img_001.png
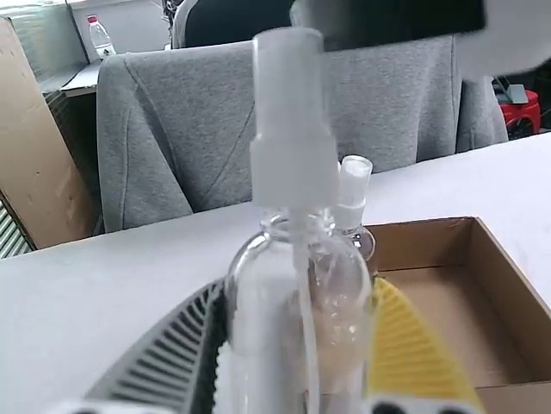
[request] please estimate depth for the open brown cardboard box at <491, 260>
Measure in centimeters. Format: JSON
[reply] {"answer_cm": 32.1}
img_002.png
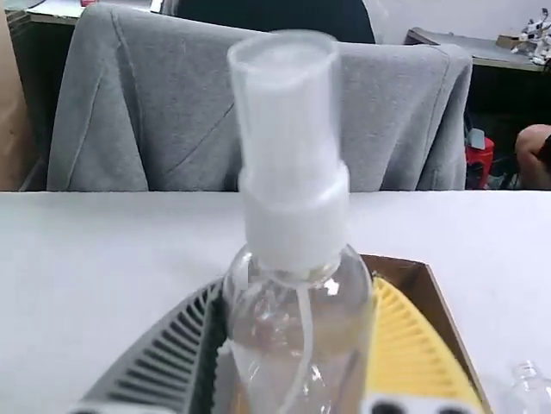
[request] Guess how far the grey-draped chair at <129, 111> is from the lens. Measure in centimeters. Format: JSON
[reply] {"answer_cm": 48.9}
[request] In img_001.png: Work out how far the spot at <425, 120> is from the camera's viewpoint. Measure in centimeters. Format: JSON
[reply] {"answer_cm": 56.8}
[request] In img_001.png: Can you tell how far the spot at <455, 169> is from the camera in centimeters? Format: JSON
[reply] {"answer_cm": 54.1}
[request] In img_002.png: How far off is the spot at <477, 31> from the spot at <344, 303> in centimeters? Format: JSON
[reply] {"answer_cm": 256.4}
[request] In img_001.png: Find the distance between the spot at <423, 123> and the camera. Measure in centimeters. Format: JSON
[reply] {"answer_cm": 57.1}
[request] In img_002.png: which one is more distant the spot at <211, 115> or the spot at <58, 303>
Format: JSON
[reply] {"answer": "spot at <211, 115>"}
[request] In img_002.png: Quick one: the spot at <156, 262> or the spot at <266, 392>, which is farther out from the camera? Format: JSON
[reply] {"answer": "spot at <156, 262>"}
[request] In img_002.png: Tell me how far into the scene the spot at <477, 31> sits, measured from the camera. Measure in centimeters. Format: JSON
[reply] {"answer_cm": 218.1}
